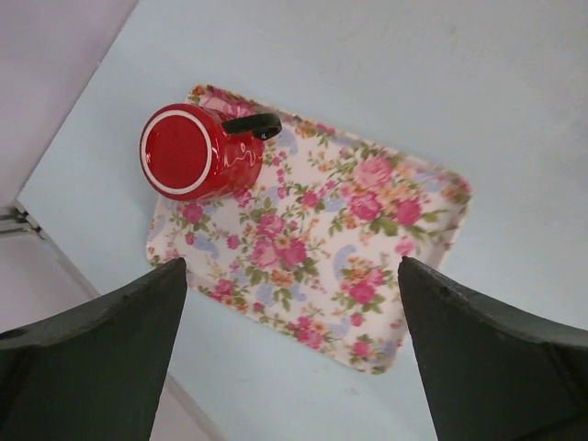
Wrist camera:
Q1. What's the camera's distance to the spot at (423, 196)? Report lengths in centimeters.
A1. Approximately 33.3 centimeters.

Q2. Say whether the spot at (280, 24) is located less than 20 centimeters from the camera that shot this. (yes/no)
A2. no

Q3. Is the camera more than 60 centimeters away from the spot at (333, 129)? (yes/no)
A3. no

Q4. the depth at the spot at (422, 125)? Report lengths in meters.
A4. The camera is 0.325 meters from the spot at (422, 125).

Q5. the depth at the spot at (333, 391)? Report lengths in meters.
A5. It's about 0.389 meters away.

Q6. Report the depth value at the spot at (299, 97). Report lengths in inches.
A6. Roughly 13.8 inches.

